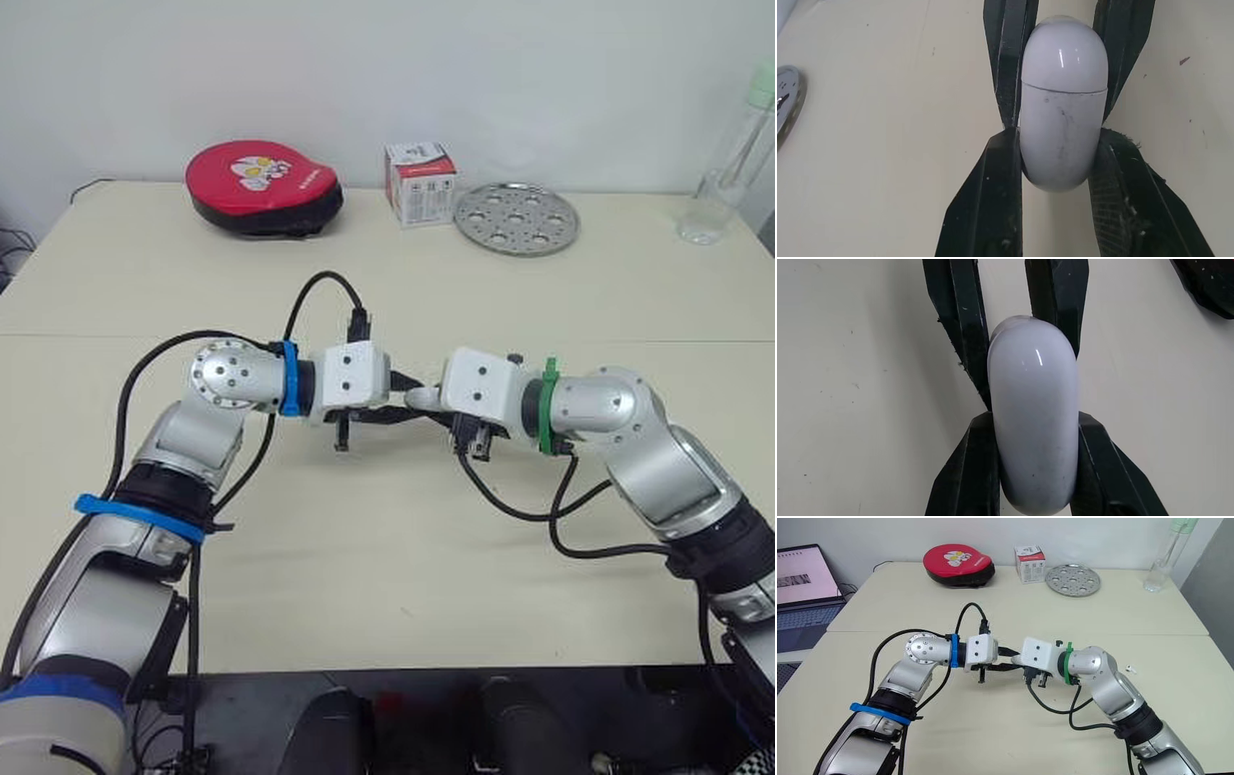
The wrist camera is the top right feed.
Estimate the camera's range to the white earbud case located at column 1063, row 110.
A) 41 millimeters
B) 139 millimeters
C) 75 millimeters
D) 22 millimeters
C
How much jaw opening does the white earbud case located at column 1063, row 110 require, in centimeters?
2.0 centimeters.
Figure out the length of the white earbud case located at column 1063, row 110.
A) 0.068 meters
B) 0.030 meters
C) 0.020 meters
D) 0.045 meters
D
